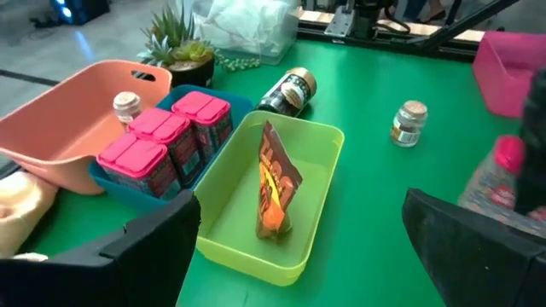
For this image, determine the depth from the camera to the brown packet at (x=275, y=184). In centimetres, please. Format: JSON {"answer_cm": 24.4}
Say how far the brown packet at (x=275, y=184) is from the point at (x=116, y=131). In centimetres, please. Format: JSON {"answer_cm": 31.9}
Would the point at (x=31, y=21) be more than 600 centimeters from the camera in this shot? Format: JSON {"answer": false}
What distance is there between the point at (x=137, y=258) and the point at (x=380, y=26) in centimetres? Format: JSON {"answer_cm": 74.0}
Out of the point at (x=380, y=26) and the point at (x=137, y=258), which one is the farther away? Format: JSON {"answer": "point at (x=380, y=26)"}
